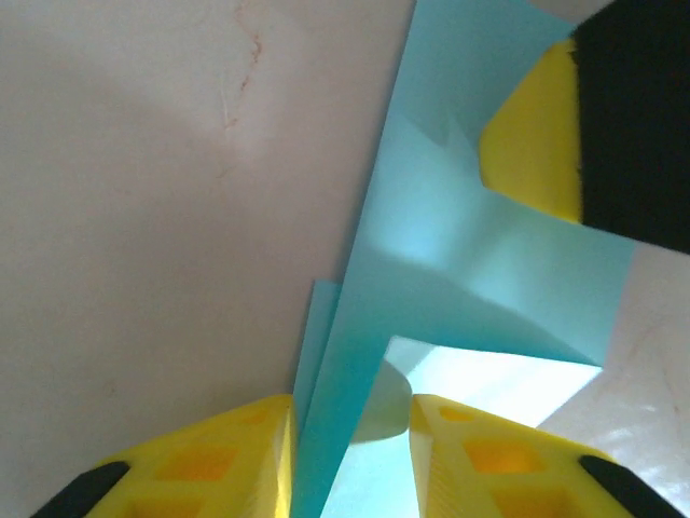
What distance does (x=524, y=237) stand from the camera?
12.9 centimetres

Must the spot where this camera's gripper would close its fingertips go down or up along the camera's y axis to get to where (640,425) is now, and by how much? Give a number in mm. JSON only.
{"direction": "down", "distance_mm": 26}

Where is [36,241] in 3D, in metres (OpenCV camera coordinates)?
(-0.063, -0.003, 0.085)

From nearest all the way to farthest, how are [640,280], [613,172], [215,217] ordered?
1. [613,172]
2. [215,217]
3. [640,280]

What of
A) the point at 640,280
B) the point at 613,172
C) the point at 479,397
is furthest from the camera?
the point at 640,280

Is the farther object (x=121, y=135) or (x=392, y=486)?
(x=392, y=486)

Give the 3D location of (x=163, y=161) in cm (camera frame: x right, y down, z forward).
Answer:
(-4.0, -2.1, 9.3)

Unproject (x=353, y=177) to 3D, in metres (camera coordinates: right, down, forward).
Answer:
(0.002, -0.021, 0.109)

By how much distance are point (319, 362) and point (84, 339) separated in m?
0.053

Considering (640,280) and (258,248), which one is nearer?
(258,248)

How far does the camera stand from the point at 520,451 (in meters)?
0.069

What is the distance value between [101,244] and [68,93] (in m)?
0.031

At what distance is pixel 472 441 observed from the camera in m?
0.070

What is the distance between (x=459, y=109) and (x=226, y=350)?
90 millimetres

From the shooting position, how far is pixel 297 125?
103 millimetres

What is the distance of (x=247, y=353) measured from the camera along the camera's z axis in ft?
0.332

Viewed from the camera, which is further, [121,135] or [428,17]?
[428,17]

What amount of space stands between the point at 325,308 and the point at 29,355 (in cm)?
6.3

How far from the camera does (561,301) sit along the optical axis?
5.36 inches

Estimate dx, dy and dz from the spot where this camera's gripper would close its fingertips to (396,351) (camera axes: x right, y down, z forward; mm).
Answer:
(12, -10, 21)

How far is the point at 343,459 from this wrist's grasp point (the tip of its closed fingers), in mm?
24

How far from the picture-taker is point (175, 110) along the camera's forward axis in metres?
0.093

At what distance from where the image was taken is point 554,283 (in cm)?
13.5

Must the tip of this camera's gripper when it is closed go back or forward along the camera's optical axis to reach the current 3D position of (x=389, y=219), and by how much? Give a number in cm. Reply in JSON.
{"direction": "forward", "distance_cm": 1.9}

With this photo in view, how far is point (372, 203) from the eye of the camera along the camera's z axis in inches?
4.37

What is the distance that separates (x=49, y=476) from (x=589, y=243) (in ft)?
0.524

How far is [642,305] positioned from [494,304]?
66 mm
